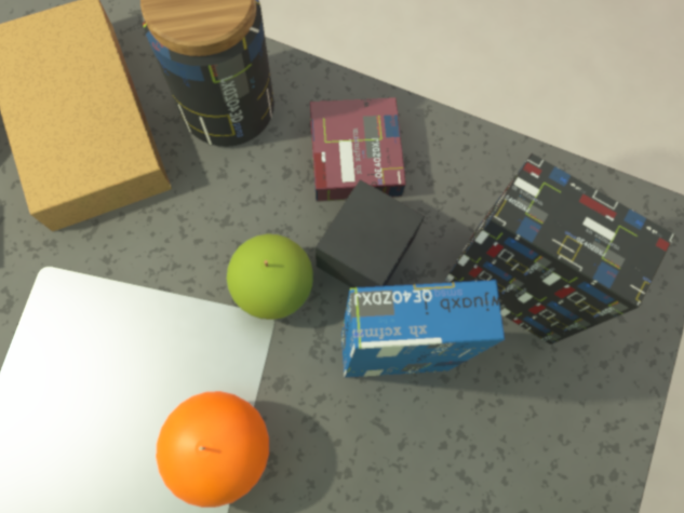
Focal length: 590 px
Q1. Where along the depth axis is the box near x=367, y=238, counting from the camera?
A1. 46.8 cm

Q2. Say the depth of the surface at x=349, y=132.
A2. 52.6 cm

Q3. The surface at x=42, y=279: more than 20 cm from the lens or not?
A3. yes

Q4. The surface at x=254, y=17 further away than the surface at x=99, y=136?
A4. no

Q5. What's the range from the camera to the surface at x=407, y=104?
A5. 57.0 cm

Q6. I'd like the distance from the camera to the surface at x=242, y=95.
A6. 47.7 cm

